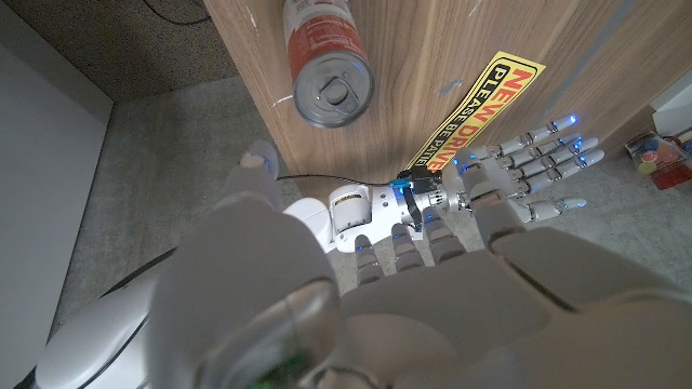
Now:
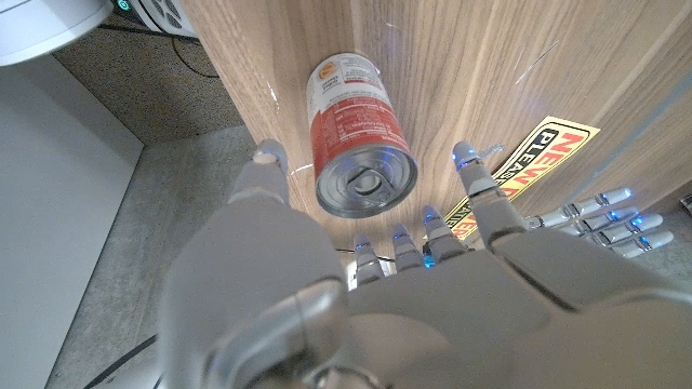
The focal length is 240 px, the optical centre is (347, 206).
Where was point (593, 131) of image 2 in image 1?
[539, 67]
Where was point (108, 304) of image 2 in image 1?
[100, 259]
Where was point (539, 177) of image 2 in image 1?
[496, 115]
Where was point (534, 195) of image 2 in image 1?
[494, 131]
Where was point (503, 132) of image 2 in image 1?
[461, 66]
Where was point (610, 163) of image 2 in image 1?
[557, 102]
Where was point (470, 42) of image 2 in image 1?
out of view
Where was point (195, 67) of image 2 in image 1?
[161, 12]
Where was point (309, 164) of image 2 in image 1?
[290, 94]
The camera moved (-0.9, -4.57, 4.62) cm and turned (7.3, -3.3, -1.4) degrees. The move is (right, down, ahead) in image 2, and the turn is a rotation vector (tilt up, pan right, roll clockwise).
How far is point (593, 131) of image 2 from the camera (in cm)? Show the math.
Match in image 1: (539, 67)
Lens distortion: small, but non-square pixels can throw off triangulation
Depth ≈ 30.5 cm
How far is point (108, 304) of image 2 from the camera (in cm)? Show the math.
Match in image 1: (100, 259)
Lens distortion: small, but non-square pixels can throw off triangulation
Depth ≈ 80.1 cm
